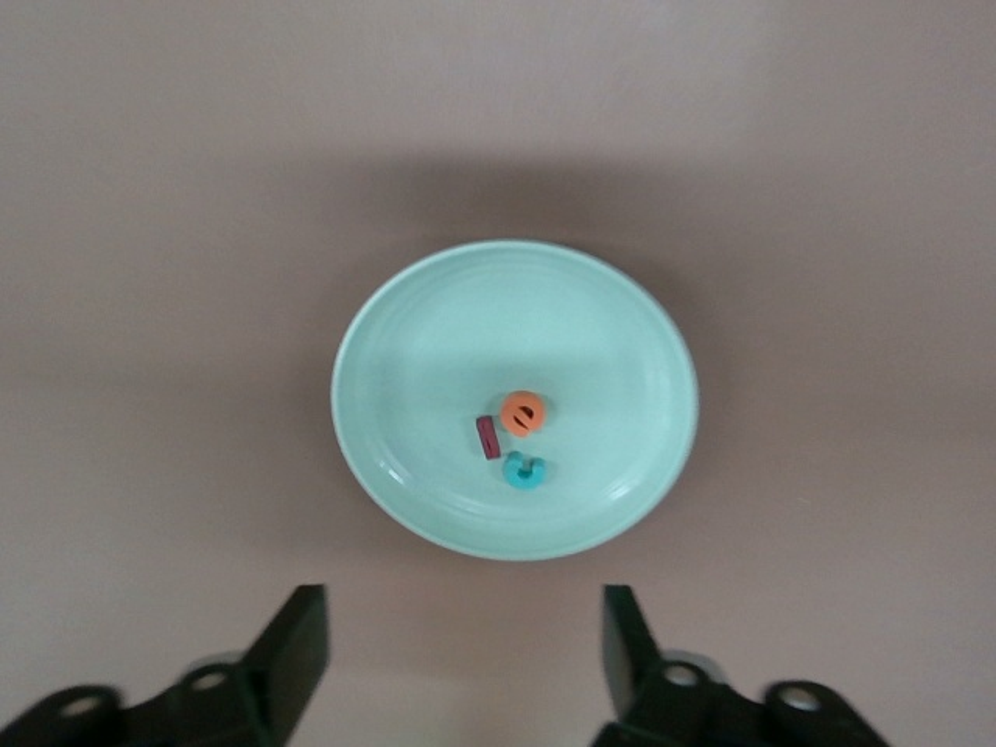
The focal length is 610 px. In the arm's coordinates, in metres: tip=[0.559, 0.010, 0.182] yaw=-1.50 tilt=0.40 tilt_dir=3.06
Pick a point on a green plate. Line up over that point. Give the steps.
Green plate: pixel (486, 319)
Where the gripper would land: (503, 334)
Gap right in the image ≈ -0.008 m
Gap up in the image ≈ 0.008 m
Image right, in the arm's axes = (cos(yaw), sin(yaw)) = (cos(-1.50), sin(-1.50)) = (0.071, -0.997)
Image up, in the arm's axes = (-sin(yaw), cos(yaw)) = (0.997, 0.071)
Move = gap right * image right + gap up * image up = -0.008 * (0.071, -0.997) + 0.008 * (0.997, 0.071) = (0.007, 0.009) m
Goal = tip + move = (0.559, 0.010) + (0.007, 0.009) = (0.566, 0.019) m
Distance to move = sqrt(0.007^2 + 0.009^2) = 0.011 m
Lined up before the move (within 0.02 m)? 0.011 < 0.02, so yes
